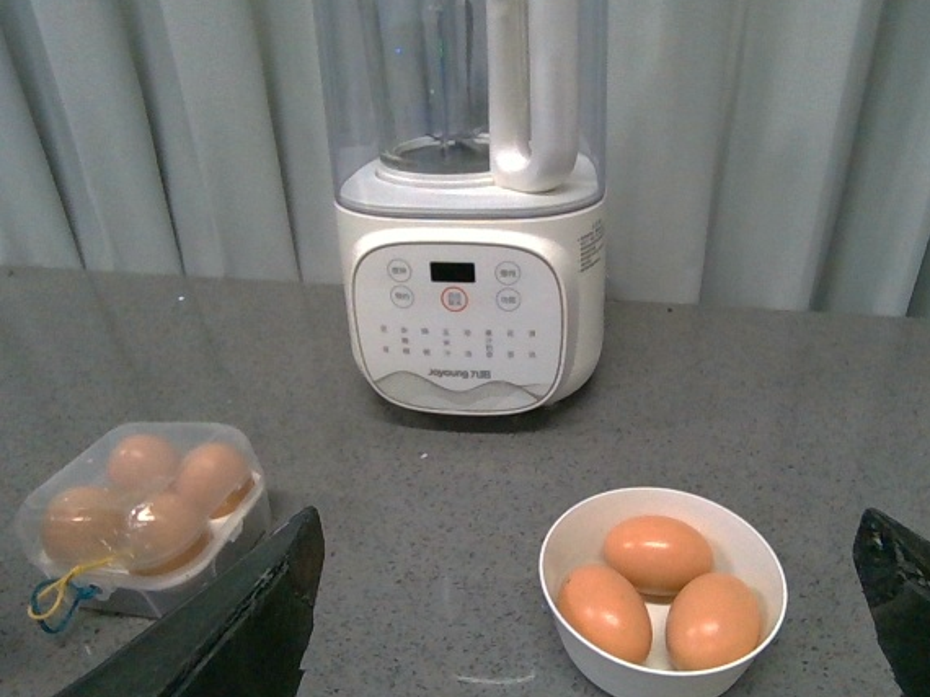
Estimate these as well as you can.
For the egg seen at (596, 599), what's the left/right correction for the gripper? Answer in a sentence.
Measured left/right from the fingertips, the egg seen at (596, 599) sits 27 millimeters right.
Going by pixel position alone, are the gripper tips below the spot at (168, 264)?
Yes.
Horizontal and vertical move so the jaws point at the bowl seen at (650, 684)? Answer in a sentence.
The horizontal and vertical correction to target the bowl seen at (650, 684) is 49 millimeters right and 194 millimeters down.
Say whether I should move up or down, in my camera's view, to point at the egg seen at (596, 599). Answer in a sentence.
To face the egg seen at (596, 599) head-on, the arm should shift in its camera frame down.
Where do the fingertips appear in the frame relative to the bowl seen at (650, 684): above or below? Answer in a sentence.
In the frame, the fingertips are above the bowl seen at (650, 684).
